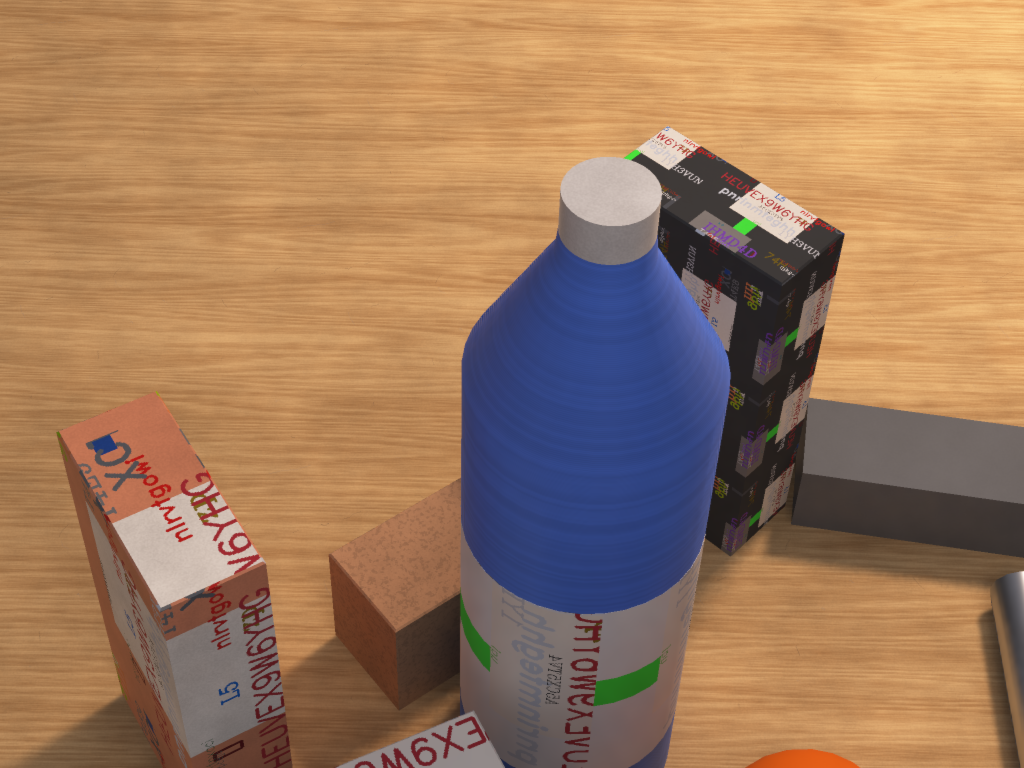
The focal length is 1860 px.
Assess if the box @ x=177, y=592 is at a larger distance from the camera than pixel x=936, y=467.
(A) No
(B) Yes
A
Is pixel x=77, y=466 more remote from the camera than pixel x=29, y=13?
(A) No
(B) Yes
A
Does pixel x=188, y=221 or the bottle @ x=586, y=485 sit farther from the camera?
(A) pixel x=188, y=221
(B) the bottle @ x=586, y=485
A
